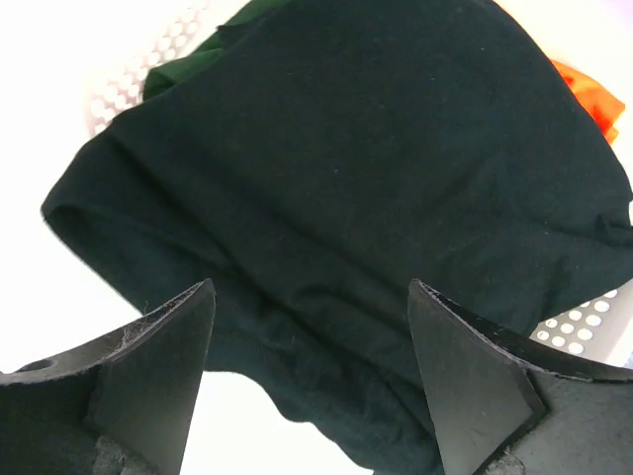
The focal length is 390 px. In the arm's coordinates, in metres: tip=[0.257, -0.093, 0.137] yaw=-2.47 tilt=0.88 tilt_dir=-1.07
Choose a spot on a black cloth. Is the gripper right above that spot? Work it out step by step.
Black cloth: at (370, 145)
Spot straight below the gripper: (293, 281)
Error right in the picture ≈ 0.043 m
Error up in the picture ≈ 0.069 m
Picture right, in the arm's axes = (cos(yaw), sin(yaw)) = (cos(-2.47), sin(-2.47)) = (-0.783, -0.622)
Picture up, in the arm's axes = (-sin(yaw), cos(yaw)) = (0.622, -0.783)
Move = error right × picture right + error up × picture up = 0.043 × (-0.783, -0.622) + 0.069 × (0.622, -0.783) = (0.009, -0.081) m
Target = tip + move = (0.257, -0.093) + (0.009, -0.081) = (0.266, -0.174) m
Distance to move = √(0.009² + (-0.081)²) = 0.081 m
Lined up (within 0.02 m)? 0.081 ≥ 0.02, so no
